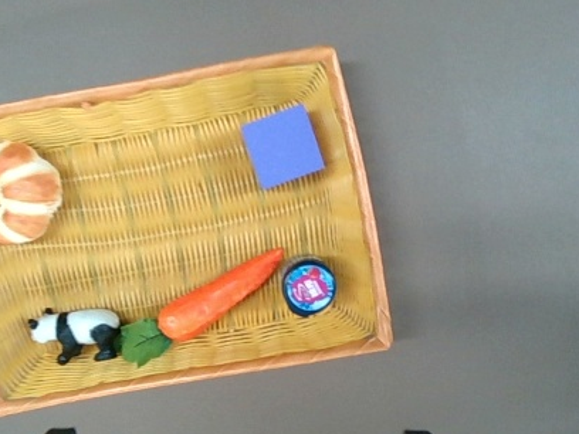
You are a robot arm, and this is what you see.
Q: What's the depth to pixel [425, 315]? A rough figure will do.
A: roughly 58cm
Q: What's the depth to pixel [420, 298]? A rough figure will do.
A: roughly 58cm
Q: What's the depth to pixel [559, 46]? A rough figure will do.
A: roughly 57cm
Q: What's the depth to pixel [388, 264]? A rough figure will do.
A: roughly 57cm
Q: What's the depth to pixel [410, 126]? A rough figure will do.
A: roughly 57cm
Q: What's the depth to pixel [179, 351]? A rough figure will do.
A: roughly 54cm
